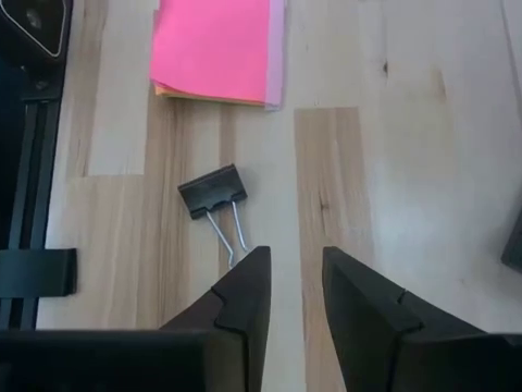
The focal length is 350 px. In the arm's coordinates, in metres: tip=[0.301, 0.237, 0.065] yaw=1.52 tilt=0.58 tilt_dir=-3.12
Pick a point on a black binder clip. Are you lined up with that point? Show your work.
Black binder clip: at (212, 195)
Spot straight below the gripper: (290, 266)
Error right in the image ≈ -0.042 m
Error up in the image ≈ 0.037 m
Image right, in the arm's axes = (cos(yaw), sin(yaw)) = (cos(1.52), sin(1.52)) = (0.051, 0.999)
Image up, in the arm's axes = (-sin(yaw), cos(yaw)) = (-0.999, 0.051)
Move = error right · image right + error up · image up = -0.042 · (0.051, 0.999) + 0.037 · (-0.999, 0.051) = (-0.039, -0.040) m
Goal = tip + move = (0.301, 0.237) + (-0.039, -0.040) = (0.262, 0.197) m
Length of the move = √((-0.039)² + (-0.040)²) = 0.056 m
Lined up (within 0.02 m)? 0.056 ≥ 0.02, so no
